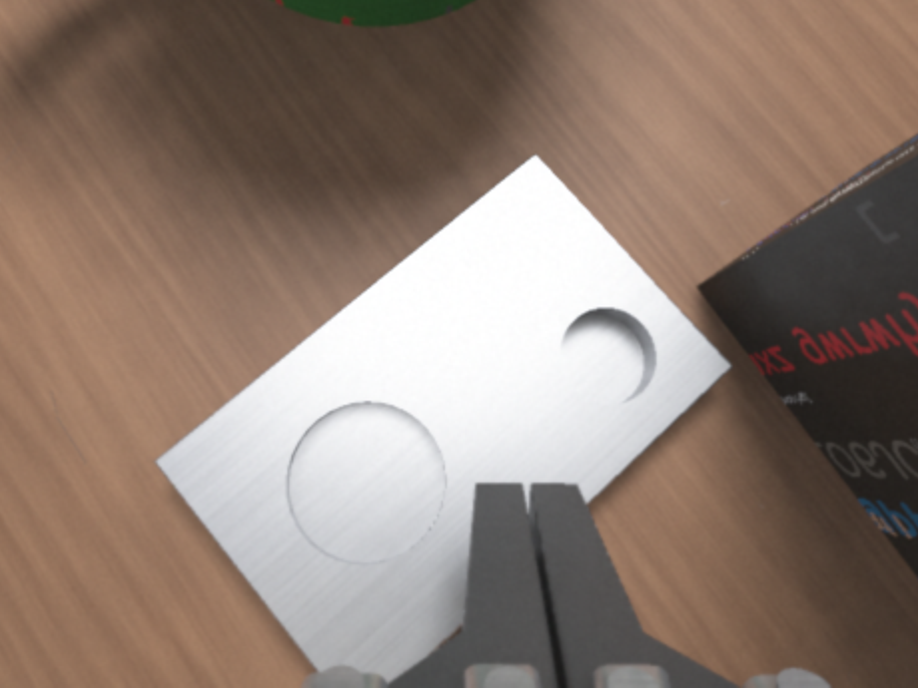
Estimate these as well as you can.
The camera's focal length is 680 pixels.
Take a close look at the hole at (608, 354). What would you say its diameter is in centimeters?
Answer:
About 2 cm.
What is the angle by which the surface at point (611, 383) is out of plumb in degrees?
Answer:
About 90 degrees.
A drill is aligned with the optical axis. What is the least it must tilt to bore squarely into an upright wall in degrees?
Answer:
About 80 degrees.
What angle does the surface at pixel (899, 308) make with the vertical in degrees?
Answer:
About 0 degrees.
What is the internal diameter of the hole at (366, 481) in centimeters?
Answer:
About 3 cm.
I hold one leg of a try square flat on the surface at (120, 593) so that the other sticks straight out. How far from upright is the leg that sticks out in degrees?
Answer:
About 0 degrees.
